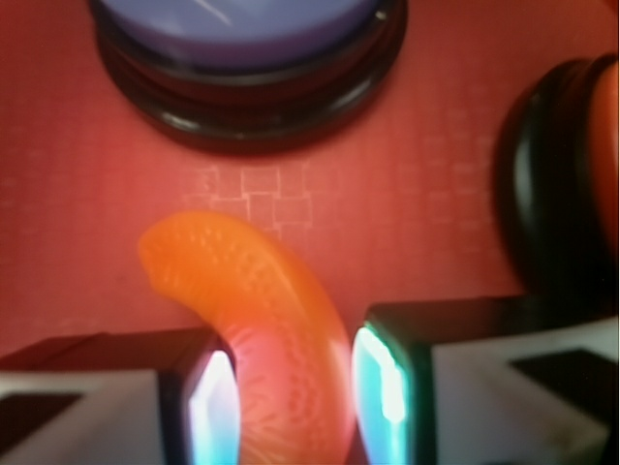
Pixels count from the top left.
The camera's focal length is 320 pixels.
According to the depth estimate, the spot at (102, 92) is 91mm from the camera.
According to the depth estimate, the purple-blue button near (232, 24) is 60mm from the camera.
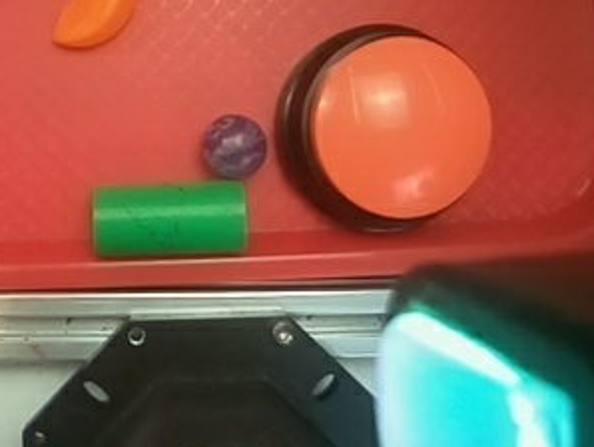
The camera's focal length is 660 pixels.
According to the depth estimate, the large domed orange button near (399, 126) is 266mm from the camera.
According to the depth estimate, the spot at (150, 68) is 273mm from the camera.
